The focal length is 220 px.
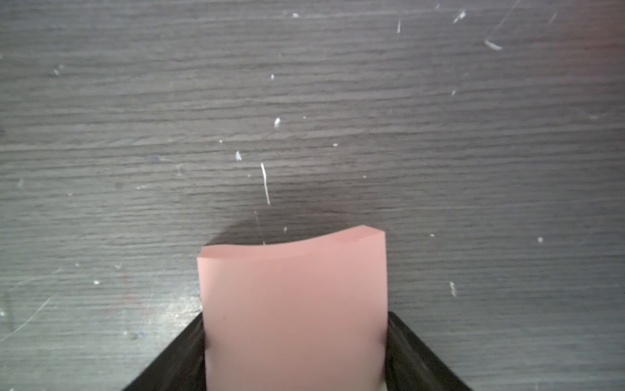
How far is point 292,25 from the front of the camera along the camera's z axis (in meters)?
0.09

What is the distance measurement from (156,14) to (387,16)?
9.4 centimetres

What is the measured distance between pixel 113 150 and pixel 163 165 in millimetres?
22

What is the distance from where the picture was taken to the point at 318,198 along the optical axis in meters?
0.09

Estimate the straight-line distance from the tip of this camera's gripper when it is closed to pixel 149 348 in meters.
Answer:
0.07

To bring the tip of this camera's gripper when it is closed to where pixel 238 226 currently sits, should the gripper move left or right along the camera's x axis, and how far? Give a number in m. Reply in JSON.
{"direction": "left", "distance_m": 0.028}

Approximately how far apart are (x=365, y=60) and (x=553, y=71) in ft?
0.25

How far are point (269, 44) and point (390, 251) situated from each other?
0.312 ft

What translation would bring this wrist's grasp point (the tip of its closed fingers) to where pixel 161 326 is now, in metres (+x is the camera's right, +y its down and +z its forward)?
(-0.063, 0.003, 0.001)

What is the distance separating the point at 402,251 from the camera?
0.307 feet

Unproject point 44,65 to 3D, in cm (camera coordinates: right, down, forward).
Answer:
(-10.8, -5.1, 9.1)

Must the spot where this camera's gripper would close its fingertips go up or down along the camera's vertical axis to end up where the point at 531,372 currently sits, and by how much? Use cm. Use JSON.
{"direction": "down", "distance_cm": 2.1}

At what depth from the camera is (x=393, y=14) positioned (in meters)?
0.09

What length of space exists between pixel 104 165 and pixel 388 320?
131mm

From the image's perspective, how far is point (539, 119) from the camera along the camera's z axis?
0.294ft

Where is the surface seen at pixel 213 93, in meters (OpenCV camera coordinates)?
(-0.037, -0.040, 0.091)

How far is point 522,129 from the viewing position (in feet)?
0.29

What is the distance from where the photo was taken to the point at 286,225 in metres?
0.09

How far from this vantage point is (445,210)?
0.303ft

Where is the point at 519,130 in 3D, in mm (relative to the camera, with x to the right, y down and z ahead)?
(90, -26, 90)

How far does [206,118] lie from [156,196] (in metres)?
0.04

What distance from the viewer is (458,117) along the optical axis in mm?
90
